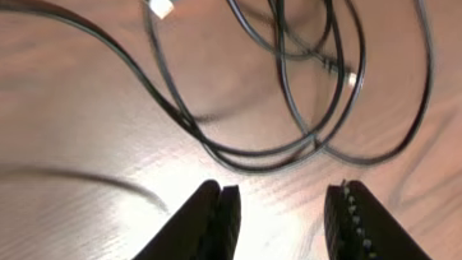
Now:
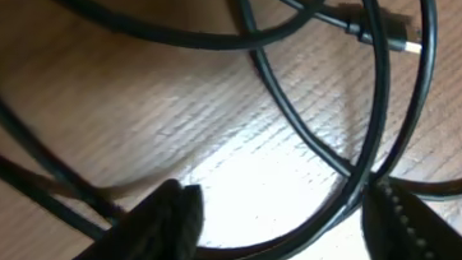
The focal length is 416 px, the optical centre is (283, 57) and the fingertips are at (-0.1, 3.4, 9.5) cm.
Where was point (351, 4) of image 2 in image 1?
[327, 55]
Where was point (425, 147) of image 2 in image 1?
[348, 136]
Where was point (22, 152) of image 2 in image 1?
[166, 90]
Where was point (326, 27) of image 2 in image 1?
[314, 64]
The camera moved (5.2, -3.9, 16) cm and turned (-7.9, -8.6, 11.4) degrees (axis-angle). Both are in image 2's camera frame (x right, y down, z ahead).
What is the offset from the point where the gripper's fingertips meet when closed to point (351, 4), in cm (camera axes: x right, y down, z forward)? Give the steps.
Match in image 1: (327, 55)
Lens distortion: small
Without the rotation = (327, 55) rotated by (7.9, 8.6, -11.4) degrees = (385, -19)
Parallax in x = 385 - 351 = 34 px
Pixels from centre = 385 - 283 = 102 px
Depth = (focal length * move right - pixels from centre * move ahead) / parallax = (416 * 5.2 - 102 * 16) / 34 = (2163.2 - 1632) / 34 = 531.2 / 34 = 15.6 cm
Right of the camera = (x - centre x) * depth / focal length = (351 - 283) * 15.6 / 416 = 2.5 cm
Down from the camera = (y - centre y) * depth / focal length = (4 - 57) * 15.6 / 416 = -2.0 cm
From the fingertips = (right, down, depth) - fingertips = (2.5, -2.0, 15.6) - (-0.1, 3.4, 9.5) = (2.6, -5.4, 6.1) cm
Between the fingers? no
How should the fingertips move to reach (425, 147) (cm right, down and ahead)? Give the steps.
Match in image 1: (348, 136)
Lens distortion: small
Without the rotation = (348, 136) rotated by (7.9, 8.6, -11.4) degrees = (421, 59)
Parallax in y = 59 - 147 = -88 px
Pixels from centre = 59 - 57 = 2 px
Depth = (focal length * move down - pixels from centre * move ahead) / parallax = (416 * (-3.9) - 2 * 16) / (-88) = (-1622.4 - 32) / (-88) = -1654.4 / (-88) = 18.8 cm
Right of the camera = (x - centre x) * depth / focal length = (425 - 283) * 18.8 / 416 = 6.4 cm
Down from the camera = (y - centre y) * depth / focal length = (147 - 57) * 18.8 / 416 = 4.1 cm
From the fingertips = (right, down, depth) - fingertips = (6.4, 4.1, 18.8) - (-0.1, 3.4, 9.5) = (6.5, 0.7, 9.3) cm
Between the fingers? no
